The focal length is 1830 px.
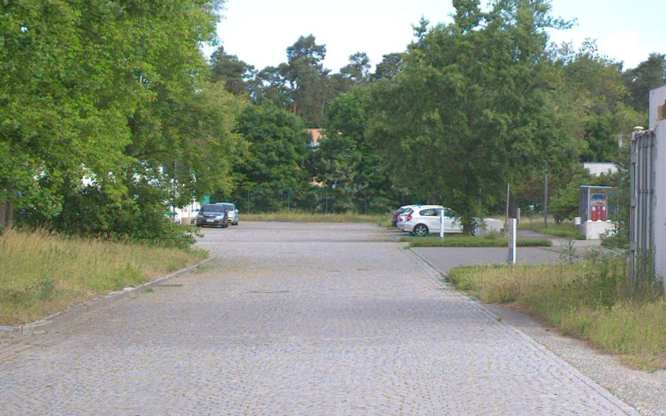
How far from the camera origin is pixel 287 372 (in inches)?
669

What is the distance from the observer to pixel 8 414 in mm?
13553

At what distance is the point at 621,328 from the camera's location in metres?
19.7

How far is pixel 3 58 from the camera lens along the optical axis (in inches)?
836

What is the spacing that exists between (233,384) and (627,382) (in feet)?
11.3

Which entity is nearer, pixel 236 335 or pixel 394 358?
pixel 394 358

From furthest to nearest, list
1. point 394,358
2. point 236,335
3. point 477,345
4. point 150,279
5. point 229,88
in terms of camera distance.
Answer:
point 229,88
point 150,279
point 236,335
point 477,345
point 394,358

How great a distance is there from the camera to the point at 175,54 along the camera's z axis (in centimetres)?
4097

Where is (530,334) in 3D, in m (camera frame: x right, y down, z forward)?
(2.38, 1.51, 22.11)

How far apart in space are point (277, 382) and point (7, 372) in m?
2.92

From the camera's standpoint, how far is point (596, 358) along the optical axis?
61.2ft

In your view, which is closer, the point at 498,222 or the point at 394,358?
the point at 394,358

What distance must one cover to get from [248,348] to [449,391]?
17.2 ft

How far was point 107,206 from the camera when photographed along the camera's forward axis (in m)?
48.6

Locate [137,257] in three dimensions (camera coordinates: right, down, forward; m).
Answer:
(-4.19, 1.05, 39.40)

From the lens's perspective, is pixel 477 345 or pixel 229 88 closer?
pixel 477 345

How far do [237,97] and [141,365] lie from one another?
103 feet

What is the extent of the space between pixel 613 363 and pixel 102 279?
14.8 metres

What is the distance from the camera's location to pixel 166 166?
156ft

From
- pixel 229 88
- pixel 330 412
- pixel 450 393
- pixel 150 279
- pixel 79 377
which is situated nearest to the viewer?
pixel 330 412

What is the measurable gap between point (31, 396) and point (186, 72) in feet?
91.2

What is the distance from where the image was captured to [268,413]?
1346 cm

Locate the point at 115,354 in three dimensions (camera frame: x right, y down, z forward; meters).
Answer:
(-2.28, 1.53, 19.24)
